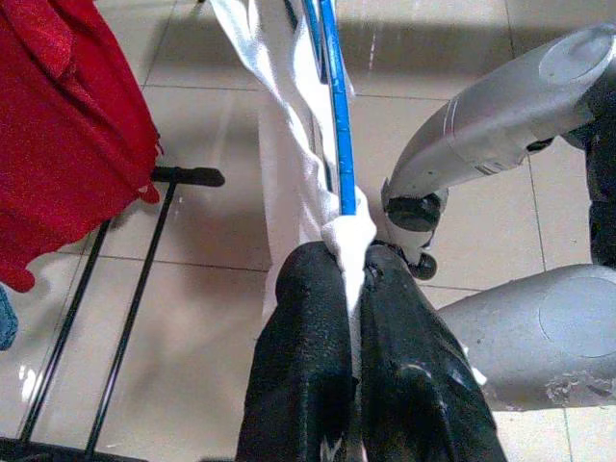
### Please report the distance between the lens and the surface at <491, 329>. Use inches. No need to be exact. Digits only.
12

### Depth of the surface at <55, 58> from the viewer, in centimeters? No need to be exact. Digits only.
49

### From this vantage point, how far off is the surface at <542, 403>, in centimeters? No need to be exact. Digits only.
30

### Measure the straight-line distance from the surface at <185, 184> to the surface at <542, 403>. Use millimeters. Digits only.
968

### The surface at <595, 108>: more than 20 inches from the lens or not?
No

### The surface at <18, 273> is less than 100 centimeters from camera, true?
Yes

